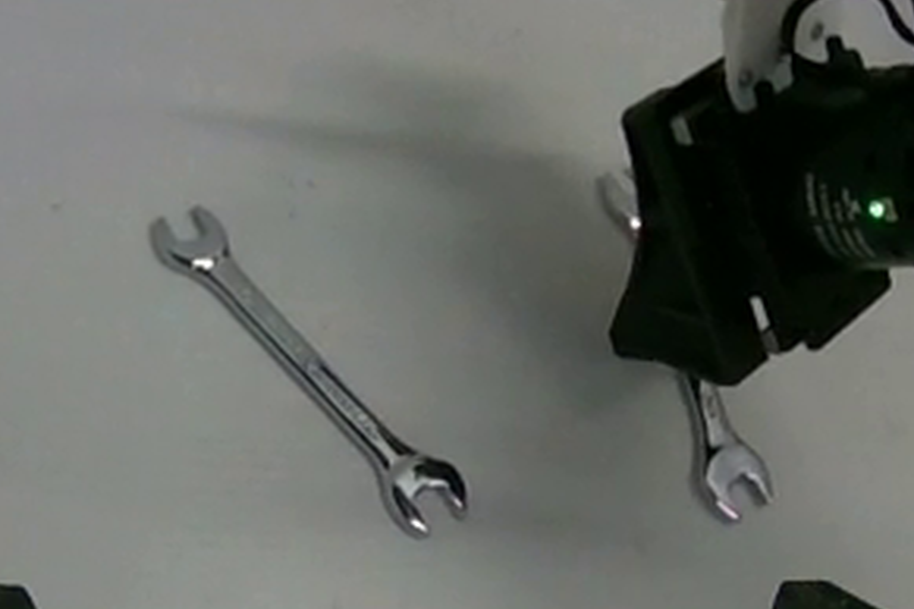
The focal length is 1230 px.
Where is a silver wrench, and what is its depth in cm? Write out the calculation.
Location: (409, 472)
Edges: (161, 219), (427, 495)
Span in pixels = sqrt((427 - 161)^2 + (495 - 219)^2) = 383 px
Physical span: about 12.6 cm
Distance = focal length * physical span / span in pixels = 1230 * 12.6 / 383 = 40.5 cm
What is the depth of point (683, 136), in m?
0.362
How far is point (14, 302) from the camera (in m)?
0.375
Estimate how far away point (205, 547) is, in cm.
37.5
